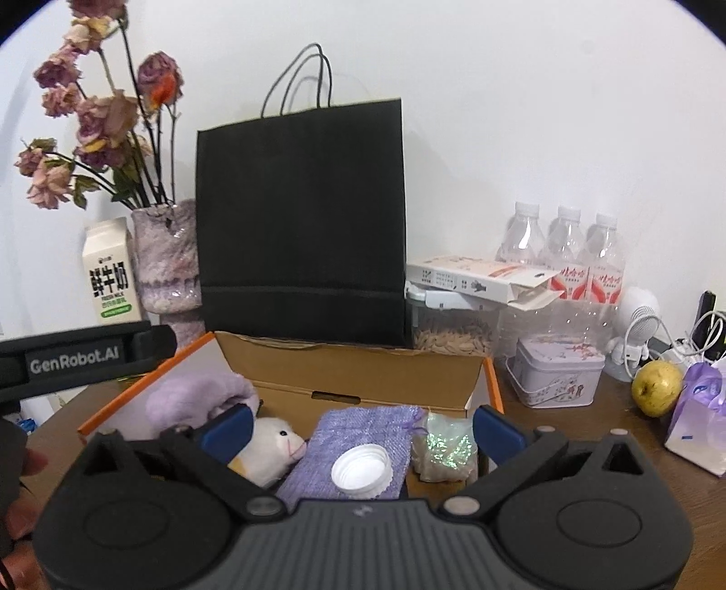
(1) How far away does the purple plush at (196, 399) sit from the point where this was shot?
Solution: 20.6 centimeters.
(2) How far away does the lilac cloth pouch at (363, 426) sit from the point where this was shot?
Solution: 25.6 centimeters.
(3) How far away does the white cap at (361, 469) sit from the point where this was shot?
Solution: 20.9 centimeters.
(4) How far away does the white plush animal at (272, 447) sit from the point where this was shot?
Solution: 24.5 centimeters.
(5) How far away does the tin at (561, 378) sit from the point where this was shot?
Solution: 33.1 centimeters.
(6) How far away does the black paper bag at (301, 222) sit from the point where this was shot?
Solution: 34.0 centimeters.
